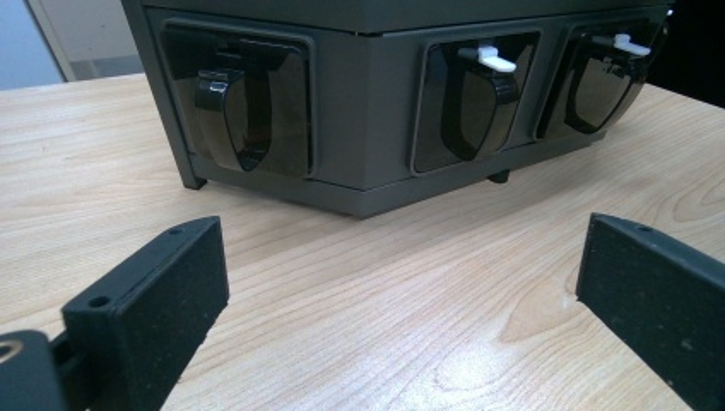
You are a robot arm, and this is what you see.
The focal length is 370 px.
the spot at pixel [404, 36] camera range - 6.9 inches.
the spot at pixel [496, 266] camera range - 8.7 inches.
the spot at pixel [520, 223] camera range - 10.0 inches.
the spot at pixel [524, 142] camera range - 11.0 inches.
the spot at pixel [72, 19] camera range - 46.6 inches.
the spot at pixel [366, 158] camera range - 8.3 inches.
